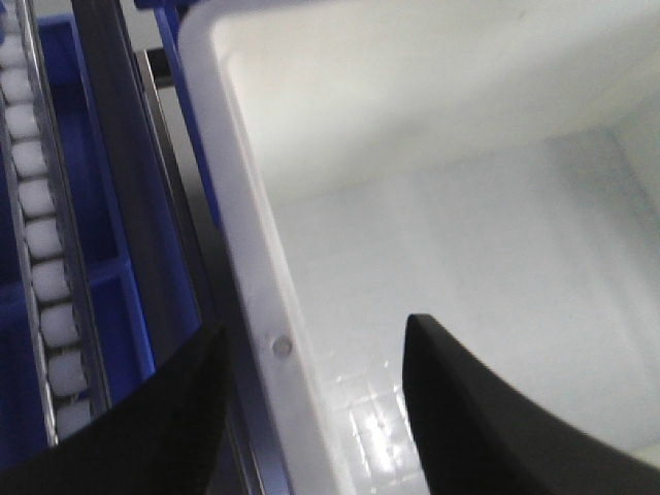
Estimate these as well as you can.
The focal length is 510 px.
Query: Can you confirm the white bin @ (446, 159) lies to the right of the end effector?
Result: yes
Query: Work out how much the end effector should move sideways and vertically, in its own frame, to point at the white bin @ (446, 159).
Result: right 114 mm, down 36 mm
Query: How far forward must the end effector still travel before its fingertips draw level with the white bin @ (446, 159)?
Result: 318 mm
